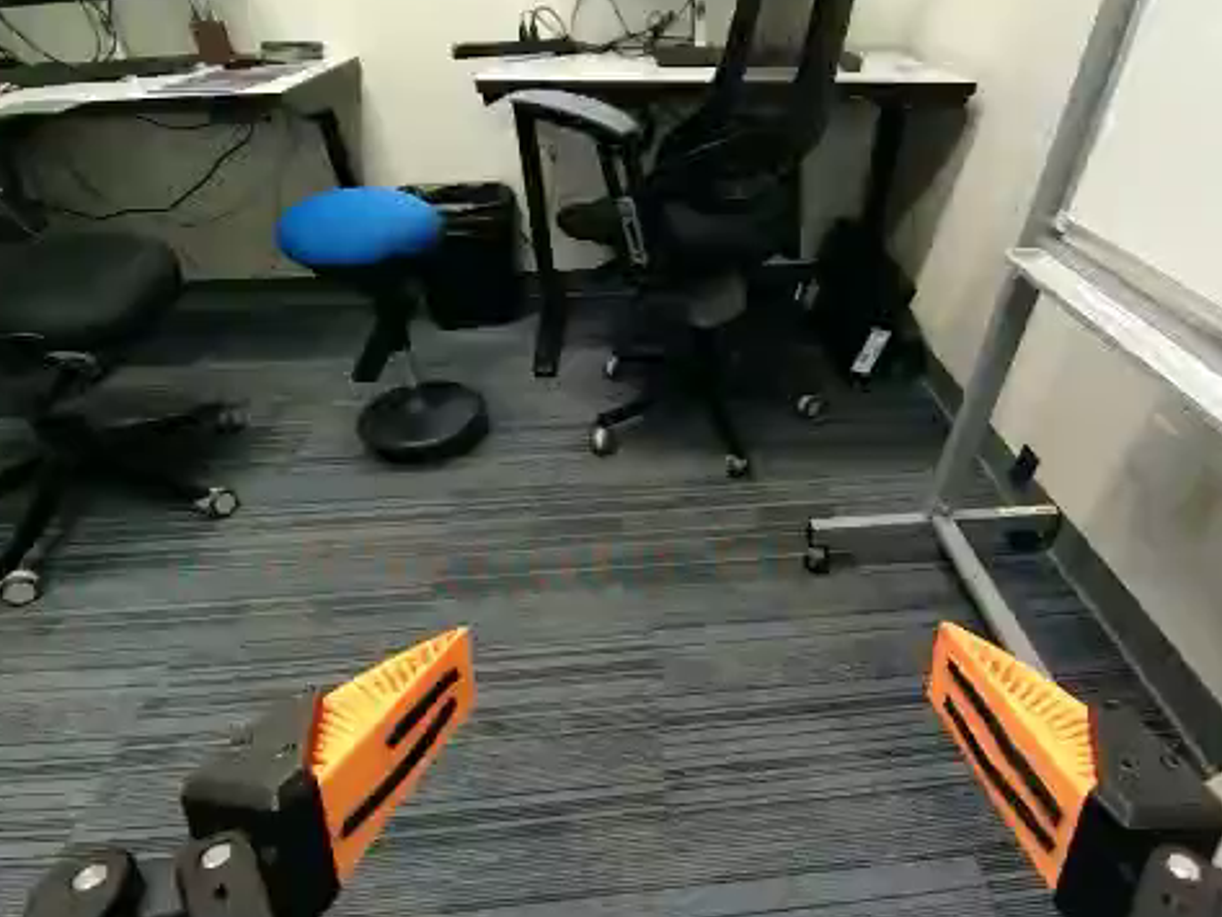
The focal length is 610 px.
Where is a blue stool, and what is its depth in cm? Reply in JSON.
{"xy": [362, 236], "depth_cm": 120.2}
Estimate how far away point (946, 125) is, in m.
1.75
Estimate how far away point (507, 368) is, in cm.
196.1
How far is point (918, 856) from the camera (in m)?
0.91
